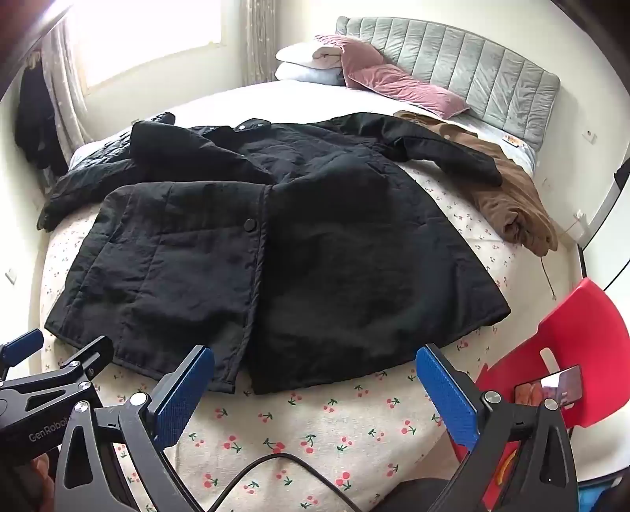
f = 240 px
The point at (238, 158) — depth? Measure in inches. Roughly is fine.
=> 16 inches
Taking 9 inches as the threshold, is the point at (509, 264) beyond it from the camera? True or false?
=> true
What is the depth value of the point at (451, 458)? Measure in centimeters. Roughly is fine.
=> 17 centimeters
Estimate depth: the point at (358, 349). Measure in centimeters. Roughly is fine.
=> 23 centimeters
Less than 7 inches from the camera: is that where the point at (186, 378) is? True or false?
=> true
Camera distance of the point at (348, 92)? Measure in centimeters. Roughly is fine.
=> 105 centimeters
